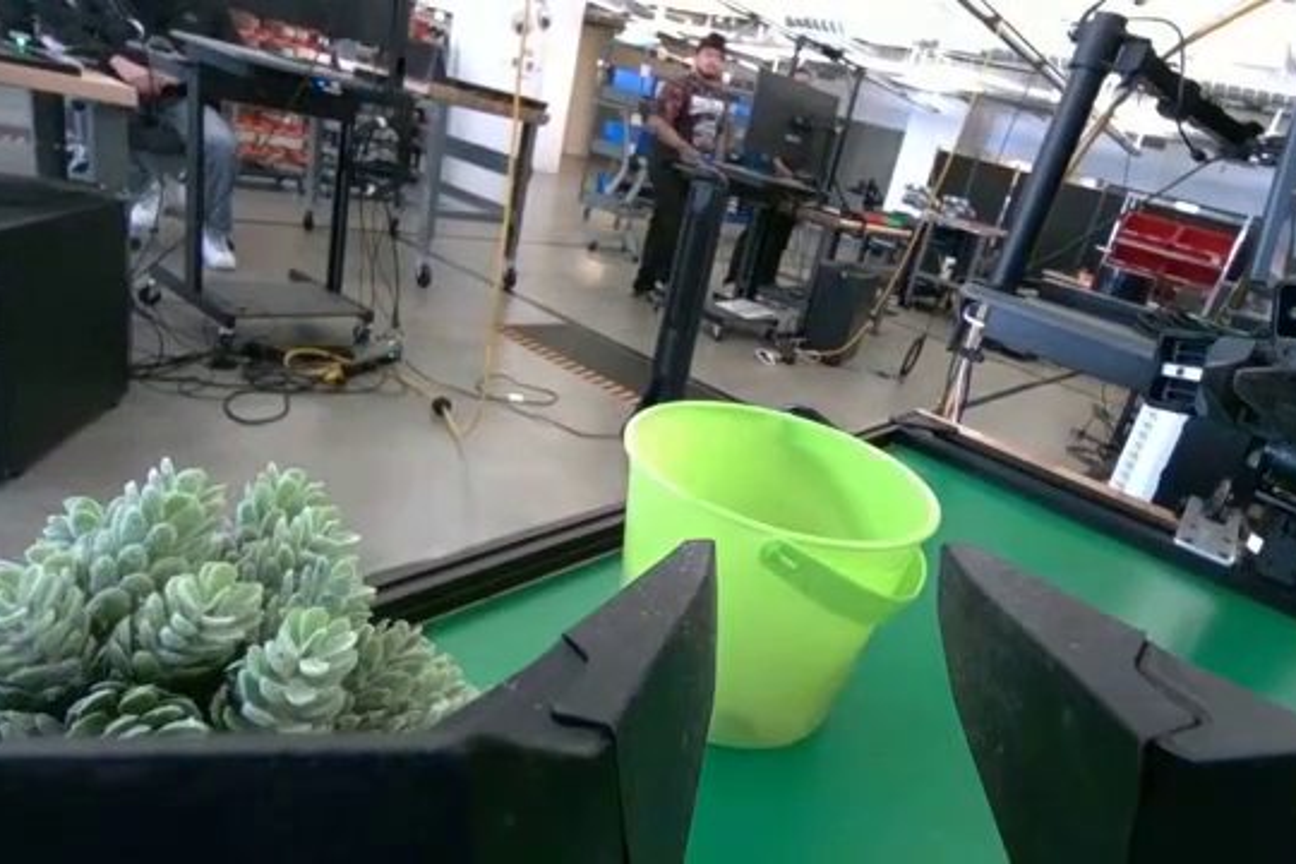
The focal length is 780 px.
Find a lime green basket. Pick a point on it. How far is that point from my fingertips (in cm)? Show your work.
Where the fingertips would meet: pixel (833, 576), depth ≈ 11.0 cm
Lime green basket: pixel (757, 481), depth ≈ 42.9 cm
Forward = object depth - fingertip depth = 42.9 - 11.0 = 31.9 cm
Right of the fingertips ≈ -1.2 cm
Down from the fingertips ≈ 0.3 cm
Straight-line distance = sqrt(forward^2 + right^2 + down^2) = sqrt(31.9^2 + (-1.2)^2 + 0.3^2) = 31.9 cm
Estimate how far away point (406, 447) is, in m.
2.452
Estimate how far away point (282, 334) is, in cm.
294.7
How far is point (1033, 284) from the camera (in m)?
1.280
